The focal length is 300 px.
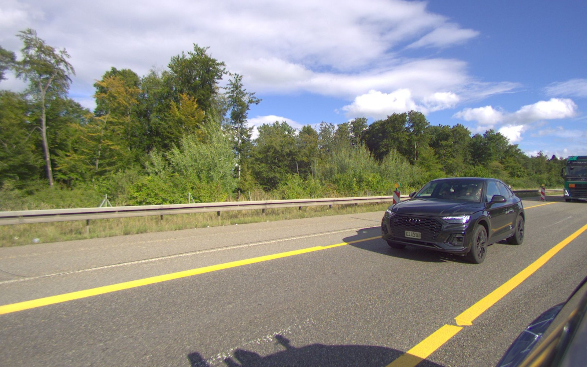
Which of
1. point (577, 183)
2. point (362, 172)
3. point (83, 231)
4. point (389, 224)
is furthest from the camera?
point (362, 172)

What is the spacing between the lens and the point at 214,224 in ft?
33.3

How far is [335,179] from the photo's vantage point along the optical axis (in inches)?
1486

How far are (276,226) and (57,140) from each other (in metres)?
46.9

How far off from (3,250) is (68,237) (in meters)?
1.46

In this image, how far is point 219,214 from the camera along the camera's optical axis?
36.0ft

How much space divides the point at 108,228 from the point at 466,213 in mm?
9105

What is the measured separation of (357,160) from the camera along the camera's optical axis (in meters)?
42.3

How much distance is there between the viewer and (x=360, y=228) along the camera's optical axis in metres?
9.66

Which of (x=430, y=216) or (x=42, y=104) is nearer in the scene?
(x=430, y=216)

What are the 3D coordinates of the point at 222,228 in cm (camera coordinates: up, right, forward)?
(-145, -210, 948)

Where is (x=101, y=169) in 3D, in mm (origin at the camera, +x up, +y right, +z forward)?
(1140, -20838, 33605)

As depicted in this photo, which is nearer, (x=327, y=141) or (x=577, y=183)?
(x=577, y=183)

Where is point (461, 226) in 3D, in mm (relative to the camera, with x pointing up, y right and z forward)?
(-813, 3116, 5497)

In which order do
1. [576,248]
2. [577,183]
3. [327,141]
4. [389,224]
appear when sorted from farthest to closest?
1. [327,141]
2. [577,183]
3. [576,248]
4. [389,224]

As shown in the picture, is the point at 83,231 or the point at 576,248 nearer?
the point at 576,248

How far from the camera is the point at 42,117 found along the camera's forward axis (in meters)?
41.2

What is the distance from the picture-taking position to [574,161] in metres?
25.2

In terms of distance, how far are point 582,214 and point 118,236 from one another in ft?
65.1

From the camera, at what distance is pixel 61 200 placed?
55.3 ft

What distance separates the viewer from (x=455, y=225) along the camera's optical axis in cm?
549

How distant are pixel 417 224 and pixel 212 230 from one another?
18.7ft

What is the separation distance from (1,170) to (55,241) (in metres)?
32.1
